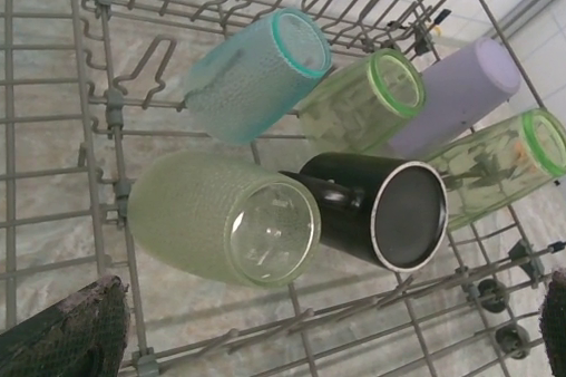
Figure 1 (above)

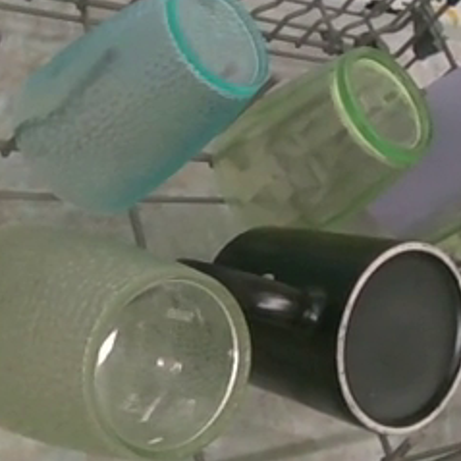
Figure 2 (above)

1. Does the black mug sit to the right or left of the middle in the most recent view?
right
